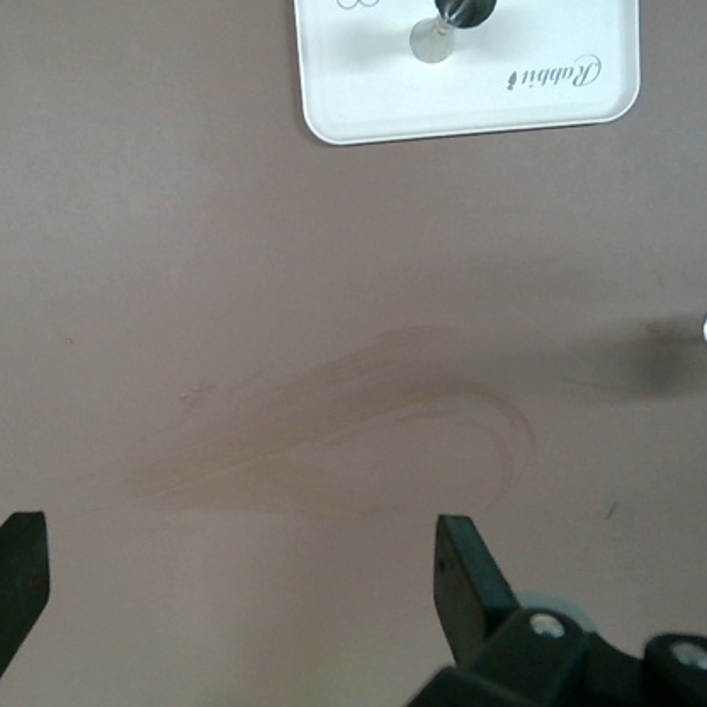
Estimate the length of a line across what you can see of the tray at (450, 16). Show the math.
True size ≈ 31.4 cm
Edge pixels: (294, 19), (637, 14)
Size in the image = √((637 - 294)² + (19 - 14)²) = 343 px
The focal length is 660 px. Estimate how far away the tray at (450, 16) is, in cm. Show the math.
Distance = focal length · true size / size in the image = 660 · 31.4 / 343 = 60.4 cm
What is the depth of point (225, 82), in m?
0.61
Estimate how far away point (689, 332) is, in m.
0.64
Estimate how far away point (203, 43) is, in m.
0.60
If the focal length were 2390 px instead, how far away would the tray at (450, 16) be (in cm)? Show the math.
Distance = focal length · true size / size in the image = 2390 · 31.4 / 343 = 218.8 cm
